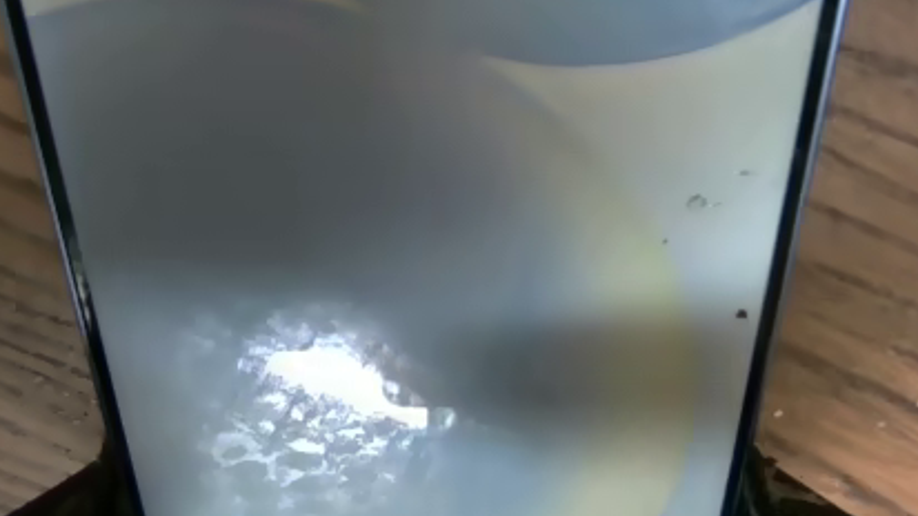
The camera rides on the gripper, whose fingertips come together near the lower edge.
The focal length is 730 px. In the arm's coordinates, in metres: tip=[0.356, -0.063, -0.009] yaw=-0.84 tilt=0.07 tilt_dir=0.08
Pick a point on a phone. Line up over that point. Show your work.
Phone: at (427, 67)
Going straight down, the gripper lands at: (439, 494)
Offset right in the image ≈ -0.002 m
Offset up in the image ≈ 0.057 m
Image right, in the arm's axes = (cos(yaw), sin(yaw)) = (cos(-0.84), sin(-0.84)) = (0.667, -0.745)
Image up, in the arm's axes = (-sin(yaw), cos(yaw)) = (0.745, 0.667)
Move = offset right × image right + offset up × image up = -0.002 × (0.667, -0.745) + 0.057 × (0.745, 0.667) = (0.041, 0.040) m
Target = tip + move = (0.356, -0.063) + (0.041, 0.040) = (0.397, -0.023) m
Distance to move = √(0.041² + 0.040²) = 0.057 m
Lined up before moving (within 0.02 m)? 0.057 ≥ 0.02, so no
